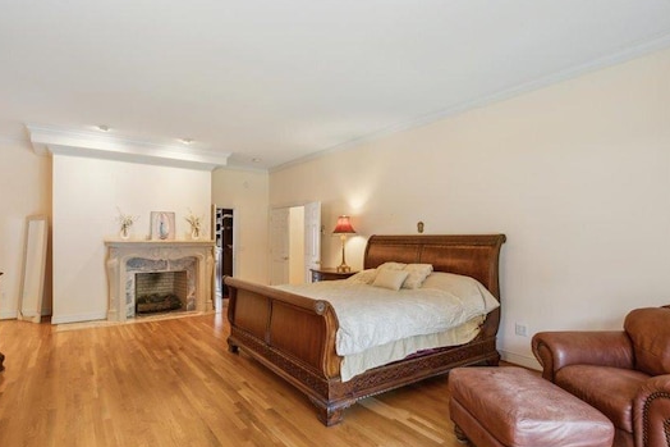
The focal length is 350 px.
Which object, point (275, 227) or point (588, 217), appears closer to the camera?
point (588, 217)

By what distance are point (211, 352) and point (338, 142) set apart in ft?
12.0

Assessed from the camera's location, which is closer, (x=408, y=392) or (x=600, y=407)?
(x=600, y=407)

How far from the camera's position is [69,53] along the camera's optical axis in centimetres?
287

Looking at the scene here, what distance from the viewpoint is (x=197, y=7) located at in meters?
2.36

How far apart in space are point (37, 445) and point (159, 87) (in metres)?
3.16

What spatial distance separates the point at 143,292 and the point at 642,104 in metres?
6.82

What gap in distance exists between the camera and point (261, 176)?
783cm

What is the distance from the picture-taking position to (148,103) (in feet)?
13.0

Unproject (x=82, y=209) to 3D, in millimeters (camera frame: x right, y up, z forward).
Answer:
(-3898, 213, 5247)

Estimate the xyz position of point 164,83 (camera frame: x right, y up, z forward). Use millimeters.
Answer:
(-1705, 1379, 3496)

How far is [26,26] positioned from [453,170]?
163 inches

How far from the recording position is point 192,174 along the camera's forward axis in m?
6.31

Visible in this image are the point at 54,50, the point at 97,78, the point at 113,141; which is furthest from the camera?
the point at 113,141

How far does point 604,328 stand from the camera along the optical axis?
10.3 feet

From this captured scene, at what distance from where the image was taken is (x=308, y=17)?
2.51 m

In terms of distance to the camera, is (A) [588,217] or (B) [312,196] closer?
(A) [588,217]

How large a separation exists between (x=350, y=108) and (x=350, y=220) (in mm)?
1929

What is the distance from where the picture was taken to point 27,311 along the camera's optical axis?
5131 mm

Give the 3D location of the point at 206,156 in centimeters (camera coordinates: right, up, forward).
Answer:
(-228, 116, 618)

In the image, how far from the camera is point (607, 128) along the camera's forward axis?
10.6 ft

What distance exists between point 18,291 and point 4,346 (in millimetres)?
1736

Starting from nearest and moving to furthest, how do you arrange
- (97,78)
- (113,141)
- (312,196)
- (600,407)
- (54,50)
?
(600,407)
(54,50)
(97,78)
(113,141)
(312,196)
